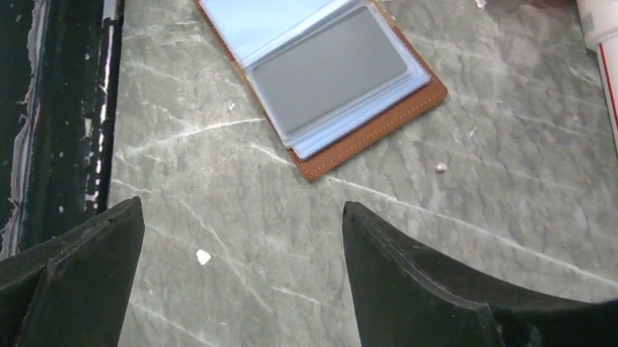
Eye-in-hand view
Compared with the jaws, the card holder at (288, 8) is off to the right.
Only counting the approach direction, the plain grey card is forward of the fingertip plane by 14.2 cm.
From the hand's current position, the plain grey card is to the right.
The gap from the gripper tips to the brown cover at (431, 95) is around 17.5 cm.
